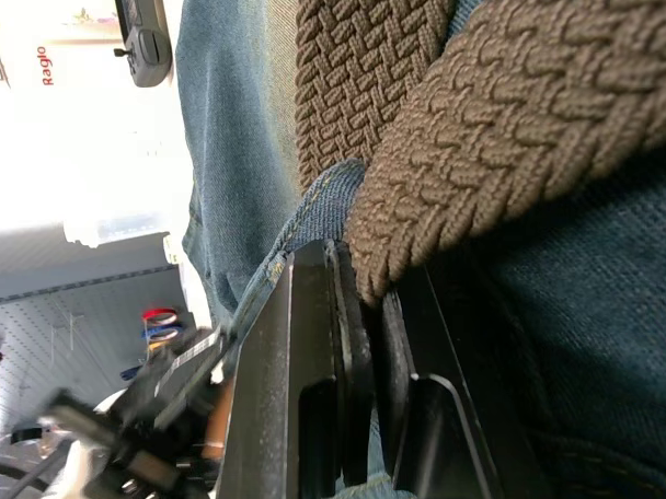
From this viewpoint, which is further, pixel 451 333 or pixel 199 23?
pixel 199 23

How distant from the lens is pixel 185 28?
0.782ft

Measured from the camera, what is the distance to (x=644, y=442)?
2.65 inches

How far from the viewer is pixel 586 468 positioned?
0.069 meters

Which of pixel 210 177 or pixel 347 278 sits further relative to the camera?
pixel 210 177

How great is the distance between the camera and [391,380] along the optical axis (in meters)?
0.061

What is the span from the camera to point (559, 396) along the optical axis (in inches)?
2.98

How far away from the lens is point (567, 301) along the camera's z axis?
2.84 inches

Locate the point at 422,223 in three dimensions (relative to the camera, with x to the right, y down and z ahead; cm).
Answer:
(1.3, -0.4, 6.5)

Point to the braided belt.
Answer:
(504, 126)

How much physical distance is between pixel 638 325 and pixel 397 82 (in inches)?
2.46

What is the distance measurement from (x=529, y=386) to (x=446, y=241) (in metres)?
0.034

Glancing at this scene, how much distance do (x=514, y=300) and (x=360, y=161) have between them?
0.155 feet

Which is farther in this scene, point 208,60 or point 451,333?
point 208,60

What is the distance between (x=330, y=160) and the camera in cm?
11.0

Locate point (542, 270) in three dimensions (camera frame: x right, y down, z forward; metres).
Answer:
(0.036, 0.004, 0.073)

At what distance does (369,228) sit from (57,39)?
63.8 cm

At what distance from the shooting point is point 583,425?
0.241 ft
